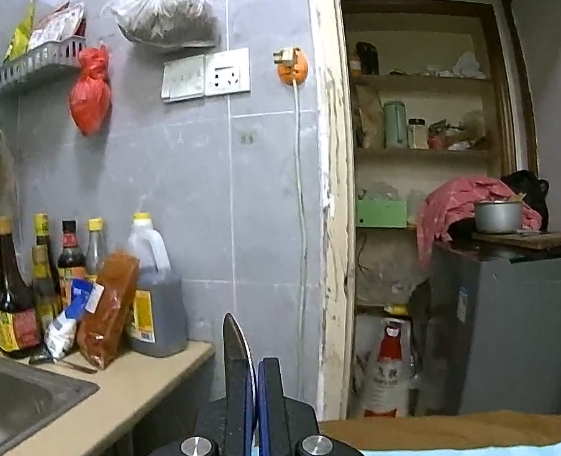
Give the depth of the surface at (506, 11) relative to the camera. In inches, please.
From where the picture was taken, the surface at (506, 11) is about 57.5 inches away.
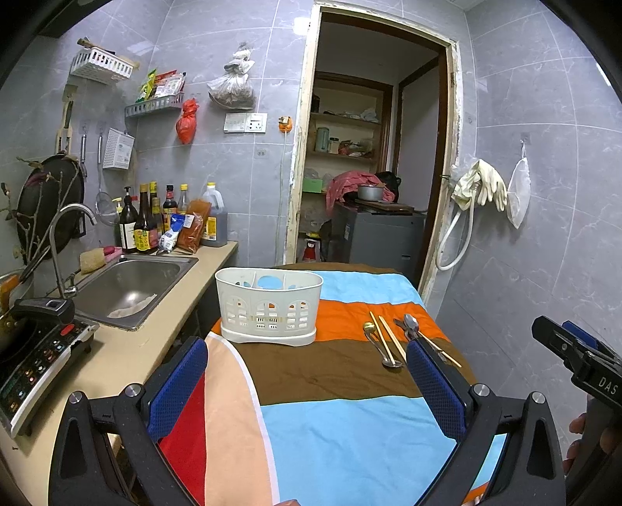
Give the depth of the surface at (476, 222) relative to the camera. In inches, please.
From where the picture was taken, the surface at (476, 222) is about 35.4 inches away.
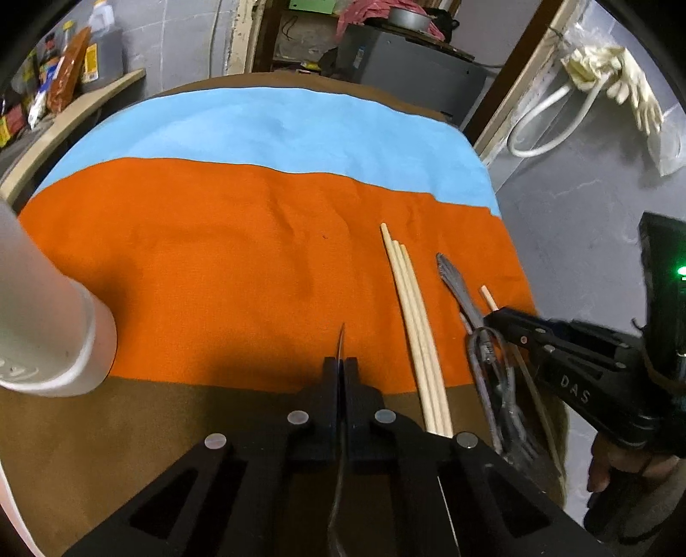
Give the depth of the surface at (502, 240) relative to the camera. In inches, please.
From where the picture was taken, the surface at (502, 240) is about 8.6 inches away.
